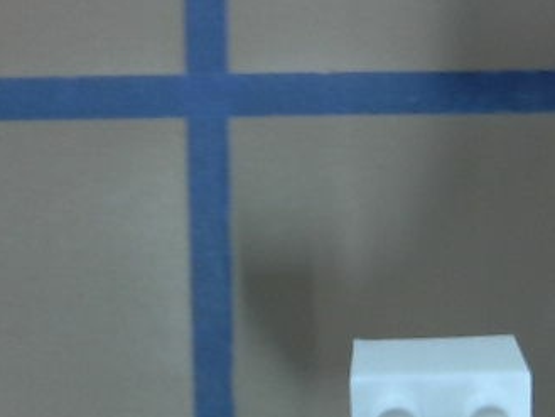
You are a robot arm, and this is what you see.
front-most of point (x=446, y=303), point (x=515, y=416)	point (x=515, y=416)
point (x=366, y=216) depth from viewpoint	187 mm
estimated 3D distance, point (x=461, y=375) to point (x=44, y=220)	110 mm
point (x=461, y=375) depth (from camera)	139 mm
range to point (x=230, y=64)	187 mm
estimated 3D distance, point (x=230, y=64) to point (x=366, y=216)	48 mm
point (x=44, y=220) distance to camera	198 mm
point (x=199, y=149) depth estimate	190 mm
